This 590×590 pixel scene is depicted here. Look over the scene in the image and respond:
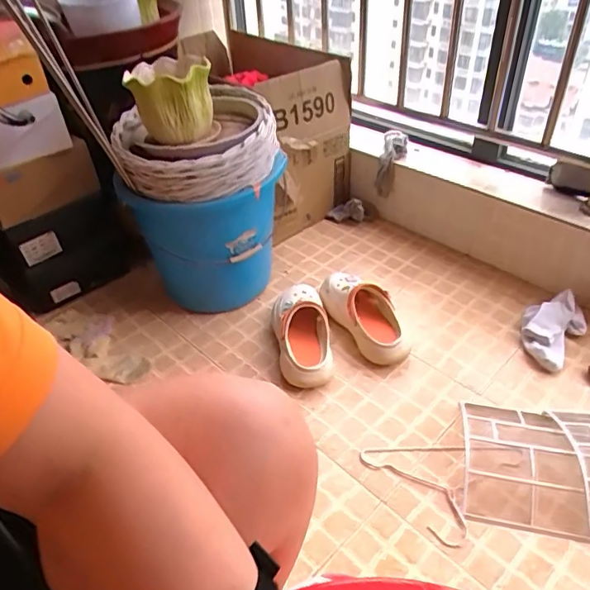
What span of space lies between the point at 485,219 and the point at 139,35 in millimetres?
864

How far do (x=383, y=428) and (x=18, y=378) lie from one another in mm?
806

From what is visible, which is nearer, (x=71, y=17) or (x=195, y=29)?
(x=71, y=17)

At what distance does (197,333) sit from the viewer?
115.9 cm

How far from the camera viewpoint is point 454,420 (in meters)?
0.965

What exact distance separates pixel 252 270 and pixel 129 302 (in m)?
0.331

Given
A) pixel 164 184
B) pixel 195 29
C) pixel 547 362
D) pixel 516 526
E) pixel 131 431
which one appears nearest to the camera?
pixel 131 431

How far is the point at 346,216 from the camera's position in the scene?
1.410 m

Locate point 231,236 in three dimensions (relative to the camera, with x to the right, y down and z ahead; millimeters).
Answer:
(-128, -118, 1041)

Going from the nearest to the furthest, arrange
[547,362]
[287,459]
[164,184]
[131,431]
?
1. [131,431]
2. [287,459]
3. [164,184]
4. [547,362]

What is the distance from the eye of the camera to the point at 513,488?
847 mm

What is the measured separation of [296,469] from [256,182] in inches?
28.10

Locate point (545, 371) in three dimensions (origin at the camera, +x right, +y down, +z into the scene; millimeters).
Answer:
(512, 156, 1052)

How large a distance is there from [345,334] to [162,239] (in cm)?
43.5

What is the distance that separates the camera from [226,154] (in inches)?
36.03

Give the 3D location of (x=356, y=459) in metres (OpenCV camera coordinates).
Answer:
(0.110, 0.294, 0.921)

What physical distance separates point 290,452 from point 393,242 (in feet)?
3.434

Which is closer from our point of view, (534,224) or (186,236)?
(186,236)

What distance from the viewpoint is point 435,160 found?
1.296 meters

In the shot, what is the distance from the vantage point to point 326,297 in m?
1.170

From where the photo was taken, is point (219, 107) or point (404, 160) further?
point (404, 160)

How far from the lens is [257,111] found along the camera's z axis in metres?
1.020

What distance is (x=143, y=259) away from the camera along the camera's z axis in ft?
4.212
